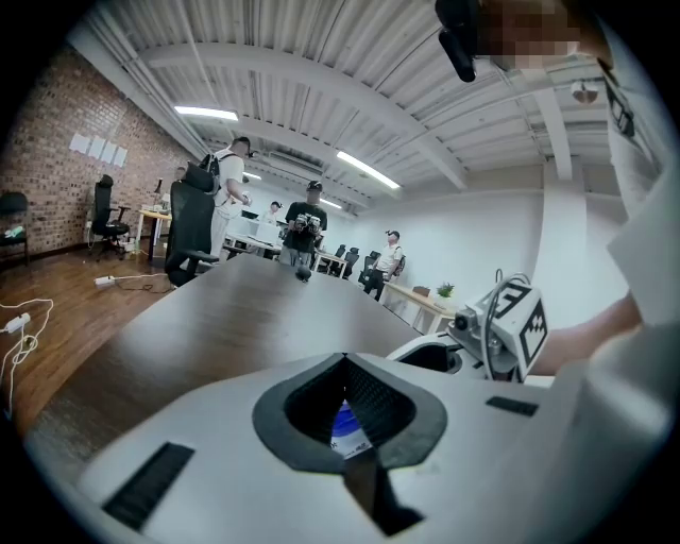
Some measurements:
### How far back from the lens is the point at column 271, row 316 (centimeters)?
38.2 cm

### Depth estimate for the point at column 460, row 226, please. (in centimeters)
221.4 cm

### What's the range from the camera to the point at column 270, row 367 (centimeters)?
22.8 cm

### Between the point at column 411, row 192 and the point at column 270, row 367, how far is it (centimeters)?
404.1 cm

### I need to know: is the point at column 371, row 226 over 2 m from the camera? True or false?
True

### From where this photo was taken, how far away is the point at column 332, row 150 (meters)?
2.778 m

